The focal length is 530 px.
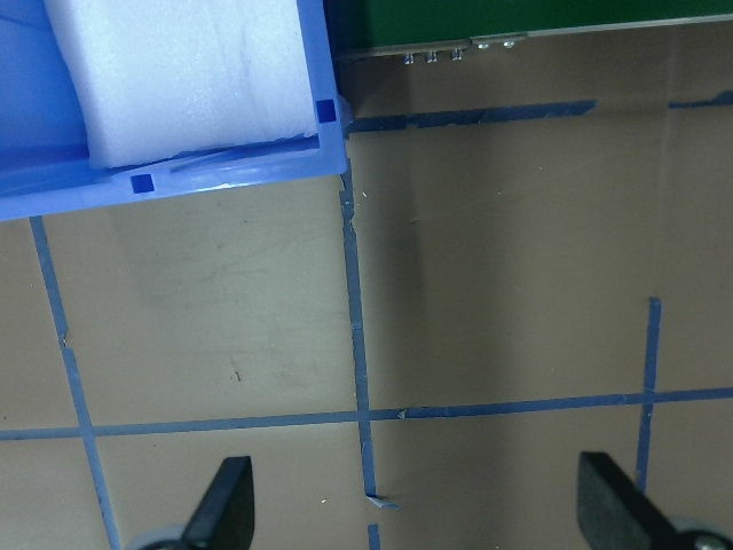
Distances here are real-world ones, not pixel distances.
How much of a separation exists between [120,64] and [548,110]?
29.3 centimetres

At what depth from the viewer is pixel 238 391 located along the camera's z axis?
448 mm

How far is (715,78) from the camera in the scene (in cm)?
37.5

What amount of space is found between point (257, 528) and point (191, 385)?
6.01 inches

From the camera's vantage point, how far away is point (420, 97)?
1.248 feet

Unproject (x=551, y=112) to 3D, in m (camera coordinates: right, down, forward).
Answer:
(0.131, -0.118, 0.382)

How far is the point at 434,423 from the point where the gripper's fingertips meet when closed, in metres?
0.305

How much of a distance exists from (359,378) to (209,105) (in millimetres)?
239

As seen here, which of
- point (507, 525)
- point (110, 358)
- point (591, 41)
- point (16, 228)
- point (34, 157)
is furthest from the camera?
point (507, 525)

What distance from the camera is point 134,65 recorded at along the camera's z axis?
0.345 metres

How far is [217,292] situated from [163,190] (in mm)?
173

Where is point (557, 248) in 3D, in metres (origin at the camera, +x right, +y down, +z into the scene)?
(0.145, -0.022, 0.411)

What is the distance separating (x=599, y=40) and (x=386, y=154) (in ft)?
0.546

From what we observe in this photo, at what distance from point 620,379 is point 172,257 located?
1.238 ft

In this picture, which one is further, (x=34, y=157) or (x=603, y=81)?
(x=603, y=81)

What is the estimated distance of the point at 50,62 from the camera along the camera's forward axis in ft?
1.116

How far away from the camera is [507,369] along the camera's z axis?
44.0 cm

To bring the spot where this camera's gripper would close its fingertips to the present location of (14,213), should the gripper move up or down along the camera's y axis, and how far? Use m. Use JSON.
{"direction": "up", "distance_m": 0.089}

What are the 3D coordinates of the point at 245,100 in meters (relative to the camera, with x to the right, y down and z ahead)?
(-0.082, -0.117, 0.351)

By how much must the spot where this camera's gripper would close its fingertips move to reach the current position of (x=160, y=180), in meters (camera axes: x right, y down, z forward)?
(-0.115, -0.105, 0.100)

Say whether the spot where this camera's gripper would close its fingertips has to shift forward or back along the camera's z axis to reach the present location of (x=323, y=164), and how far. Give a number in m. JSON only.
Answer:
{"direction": "forward", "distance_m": 0.098}

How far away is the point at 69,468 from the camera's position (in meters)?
0.470

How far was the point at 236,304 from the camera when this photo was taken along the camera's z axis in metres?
0.426

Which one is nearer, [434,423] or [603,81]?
[603,81]

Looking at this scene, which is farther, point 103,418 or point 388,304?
point 103,418

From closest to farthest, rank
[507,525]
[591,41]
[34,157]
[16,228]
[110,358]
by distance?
[34,157] < [591,41] < [16,228] < [110,358] < [507,525]

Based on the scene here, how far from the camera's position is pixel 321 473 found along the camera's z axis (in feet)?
1.540
